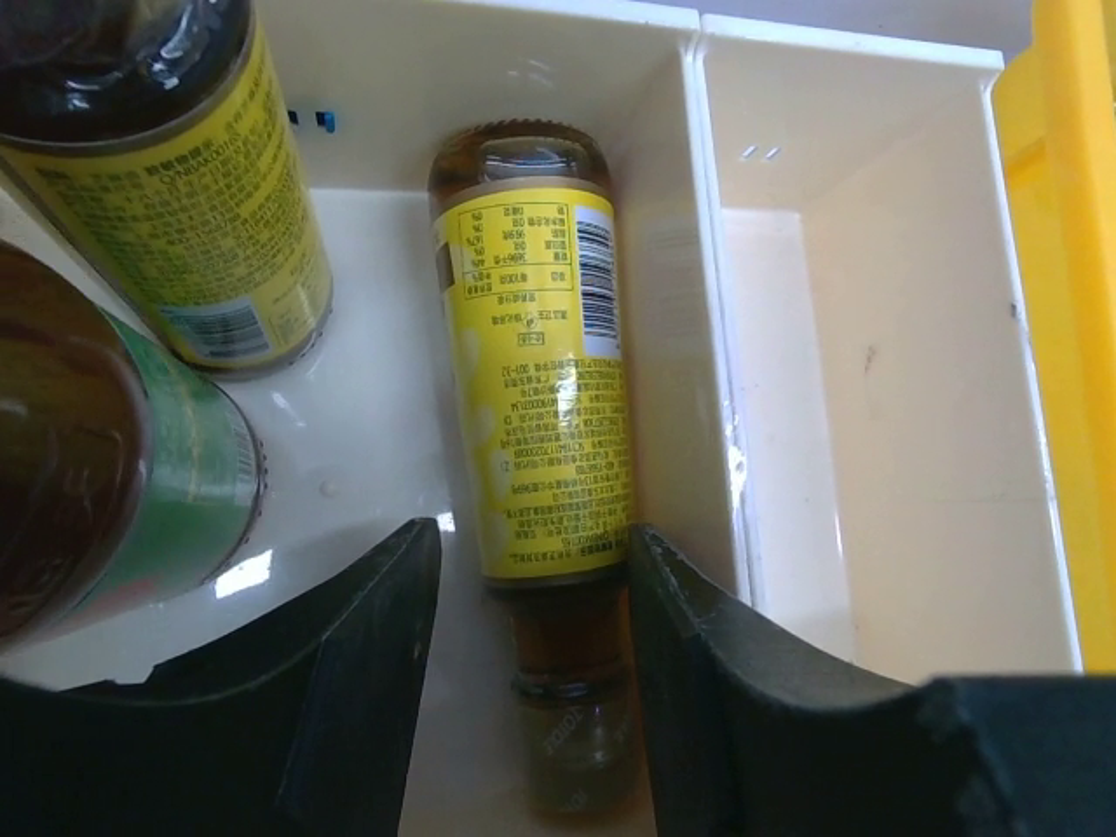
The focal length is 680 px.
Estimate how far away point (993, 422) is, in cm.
16.4
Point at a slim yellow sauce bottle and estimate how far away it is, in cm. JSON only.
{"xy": [520, 208], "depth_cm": 14.4}
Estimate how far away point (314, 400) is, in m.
0.169
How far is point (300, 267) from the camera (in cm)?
13.1
